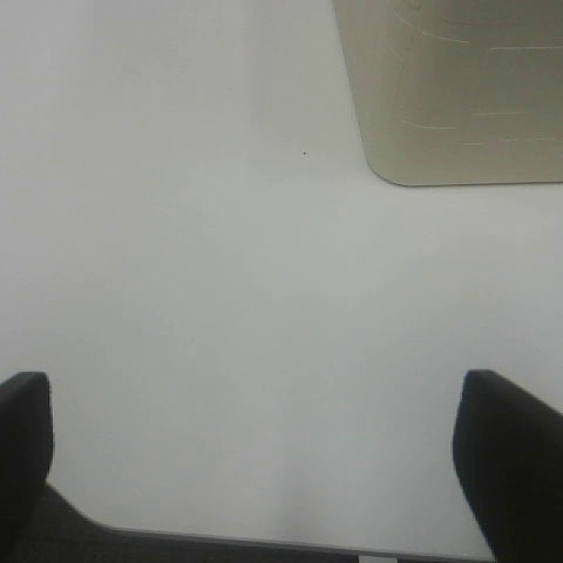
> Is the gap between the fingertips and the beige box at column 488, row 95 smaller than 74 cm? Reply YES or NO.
YES.
